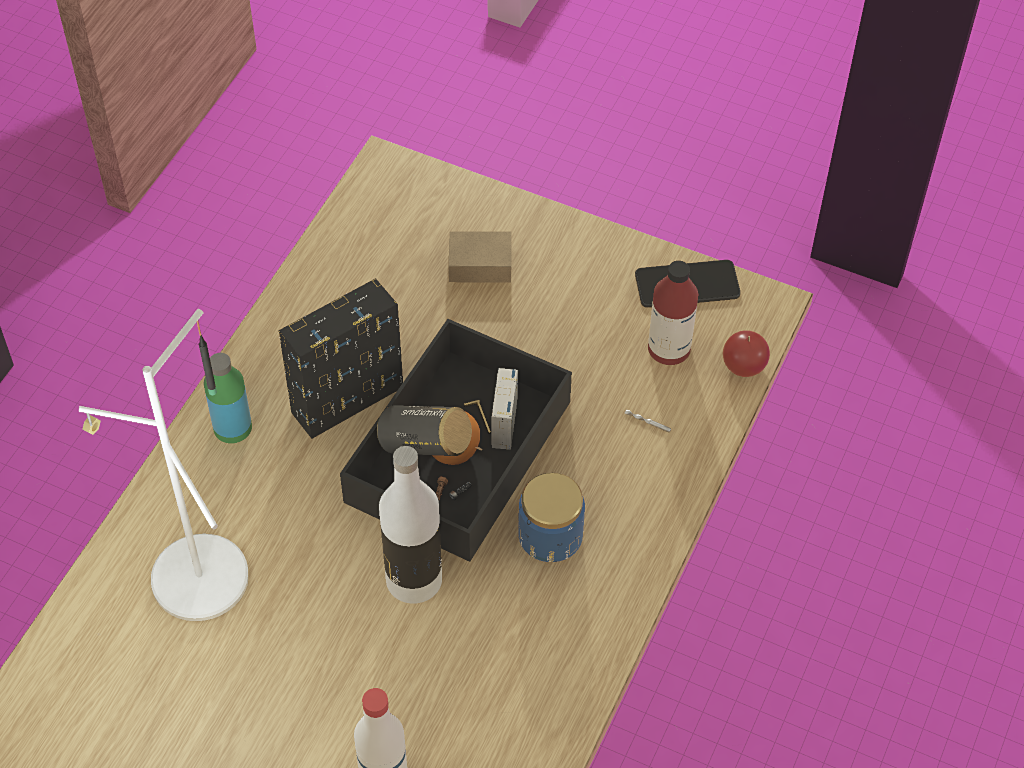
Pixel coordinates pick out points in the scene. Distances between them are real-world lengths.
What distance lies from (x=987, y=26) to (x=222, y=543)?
2.564 metres

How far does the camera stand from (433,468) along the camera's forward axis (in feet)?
8.724

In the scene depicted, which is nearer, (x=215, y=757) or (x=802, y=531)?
(x=215, y=757)

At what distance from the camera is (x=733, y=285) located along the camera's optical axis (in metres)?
2.846

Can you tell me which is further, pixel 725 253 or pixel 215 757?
pixel 725 253

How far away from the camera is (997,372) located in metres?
3.808

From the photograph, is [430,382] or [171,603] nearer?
[171,603]

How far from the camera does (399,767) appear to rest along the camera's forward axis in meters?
2.310

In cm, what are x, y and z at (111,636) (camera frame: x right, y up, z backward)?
(-52.9, -33.4, -250.6)

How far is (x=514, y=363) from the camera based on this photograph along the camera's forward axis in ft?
8.908

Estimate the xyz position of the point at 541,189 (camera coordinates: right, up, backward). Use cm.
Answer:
(6.3, 41.9, -408.2)

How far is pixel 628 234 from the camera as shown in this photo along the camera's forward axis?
291.3 centimetres

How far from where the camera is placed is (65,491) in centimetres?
363.0

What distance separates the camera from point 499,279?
285.0 centimetres

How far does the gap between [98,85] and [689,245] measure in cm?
125.1

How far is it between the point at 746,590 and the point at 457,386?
1003 millimetres

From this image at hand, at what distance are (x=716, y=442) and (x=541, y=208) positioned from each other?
49.9cm
